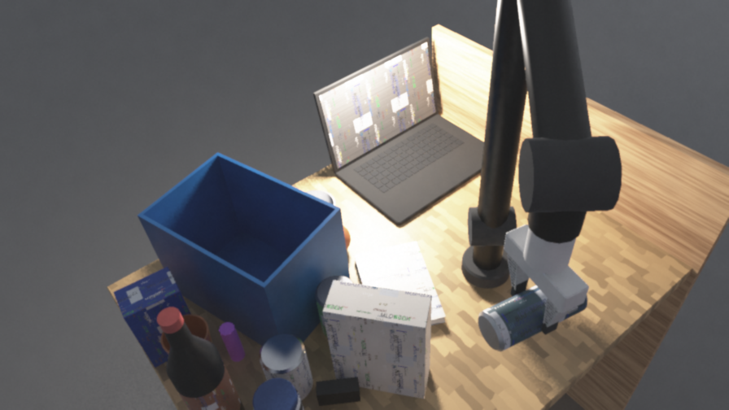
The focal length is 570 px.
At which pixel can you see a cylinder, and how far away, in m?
[232, 342], 0.993 m

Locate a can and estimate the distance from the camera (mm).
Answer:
[287, 362], 907 mm

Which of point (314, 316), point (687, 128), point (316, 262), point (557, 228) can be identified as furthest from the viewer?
point (687, 128)

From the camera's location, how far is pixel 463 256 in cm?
113.5

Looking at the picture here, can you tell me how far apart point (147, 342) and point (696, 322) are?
169.1 centimetres

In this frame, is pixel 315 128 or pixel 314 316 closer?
pixel 314 316

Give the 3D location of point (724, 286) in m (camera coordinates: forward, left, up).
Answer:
(1.942, -1.221, -0.277)

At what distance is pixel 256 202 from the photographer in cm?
114.2

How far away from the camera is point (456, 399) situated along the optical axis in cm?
96.0

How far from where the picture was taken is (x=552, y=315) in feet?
2.156

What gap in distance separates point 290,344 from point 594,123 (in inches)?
28.71

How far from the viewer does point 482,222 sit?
3.358ft

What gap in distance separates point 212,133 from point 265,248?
166.7cm

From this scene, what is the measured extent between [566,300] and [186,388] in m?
0.532

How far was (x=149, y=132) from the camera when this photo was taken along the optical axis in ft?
9.140

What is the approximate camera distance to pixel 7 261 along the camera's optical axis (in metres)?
2.238

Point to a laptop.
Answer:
(395,135)

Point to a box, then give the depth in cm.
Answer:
[380,337], 85.8 cm

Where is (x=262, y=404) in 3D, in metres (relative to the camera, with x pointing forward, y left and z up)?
(0.834, 0.149, -0.291)

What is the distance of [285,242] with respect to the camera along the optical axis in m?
1.177

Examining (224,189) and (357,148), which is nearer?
(224,189)
